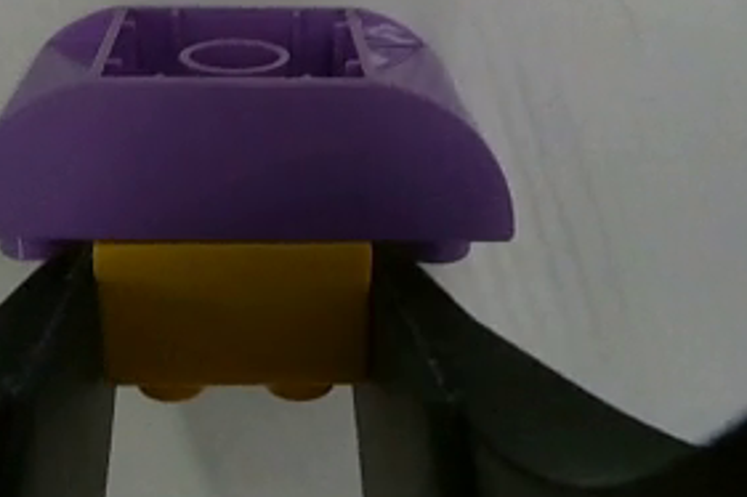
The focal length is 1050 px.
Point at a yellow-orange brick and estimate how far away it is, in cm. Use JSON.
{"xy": [232, 304], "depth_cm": 11.9}
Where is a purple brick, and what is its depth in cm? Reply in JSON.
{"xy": [232, 152], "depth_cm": 11.0}
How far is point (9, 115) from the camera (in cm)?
11.0
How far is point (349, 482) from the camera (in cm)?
16.5
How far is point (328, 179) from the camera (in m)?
0.110
